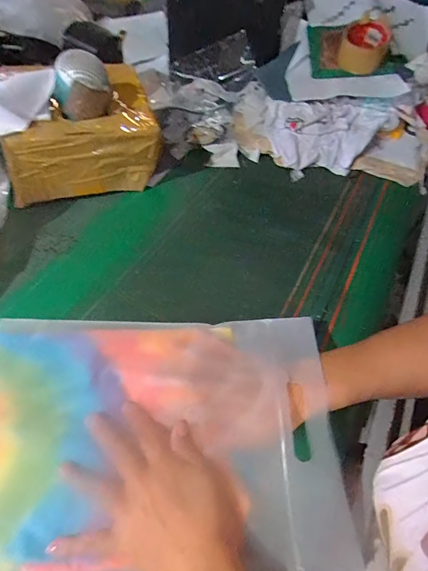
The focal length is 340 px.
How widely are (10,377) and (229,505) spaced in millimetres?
248

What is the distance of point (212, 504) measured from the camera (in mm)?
279

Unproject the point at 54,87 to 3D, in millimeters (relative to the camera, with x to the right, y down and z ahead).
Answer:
(-228, -283, 492)

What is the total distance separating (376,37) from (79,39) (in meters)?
0.58

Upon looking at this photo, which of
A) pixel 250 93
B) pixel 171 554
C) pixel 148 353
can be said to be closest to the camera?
pixel 171 554

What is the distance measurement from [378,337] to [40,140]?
1.610ft

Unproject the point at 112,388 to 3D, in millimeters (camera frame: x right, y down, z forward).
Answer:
(-105, 106, 355)

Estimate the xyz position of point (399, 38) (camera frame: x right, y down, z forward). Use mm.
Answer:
(450, -598, 833)

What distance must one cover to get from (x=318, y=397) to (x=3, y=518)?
0.30 m

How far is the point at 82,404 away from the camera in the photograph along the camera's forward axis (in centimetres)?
34.2

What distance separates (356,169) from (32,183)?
1.834 feet

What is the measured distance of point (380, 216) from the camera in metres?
0.66

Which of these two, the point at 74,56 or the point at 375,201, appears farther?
the point at 375,201

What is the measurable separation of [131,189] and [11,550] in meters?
0.48

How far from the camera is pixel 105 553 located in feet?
0.91

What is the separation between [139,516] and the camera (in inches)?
10.79

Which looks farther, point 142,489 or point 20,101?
point 20,101

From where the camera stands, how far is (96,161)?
1.667 feet

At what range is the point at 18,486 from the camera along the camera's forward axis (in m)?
0.30

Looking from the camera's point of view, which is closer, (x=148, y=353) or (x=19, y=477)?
(x=19, y=477)

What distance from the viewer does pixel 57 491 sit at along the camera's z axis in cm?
30.1

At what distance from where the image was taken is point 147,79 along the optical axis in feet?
2.71

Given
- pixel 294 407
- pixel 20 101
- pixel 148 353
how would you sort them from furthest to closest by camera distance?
1. pixel 20 101
2. pixel 148 353
3. pixel 294 407
